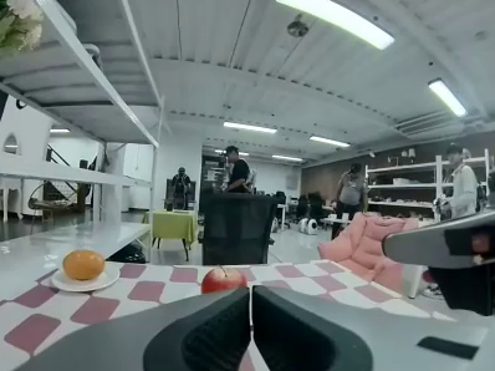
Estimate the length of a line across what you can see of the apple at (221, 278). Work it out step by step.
Physical size ≈ 7.4 cm
Endpoints: (201, 281), (246, 275)
Size in pixels = √((246 − 201)² + (281 − 275)²) = 45 px
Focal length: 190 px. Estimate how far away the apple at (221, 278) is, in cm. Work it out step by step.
Distance = focal length × physical size ÷ size in pixels = 190 × 7.4 ÷ 45 = 31.2 cm
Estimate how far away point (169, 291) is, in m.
0.330
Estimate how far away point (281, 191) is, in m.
5.361
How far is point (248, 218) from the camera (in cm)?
122.0
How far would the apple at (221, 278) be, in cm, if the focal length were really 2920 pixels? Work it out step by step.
Distance = focal length × physical size ÷ size in pixels = 2920 × 7.4 ÷ 45 = 480.2 cm
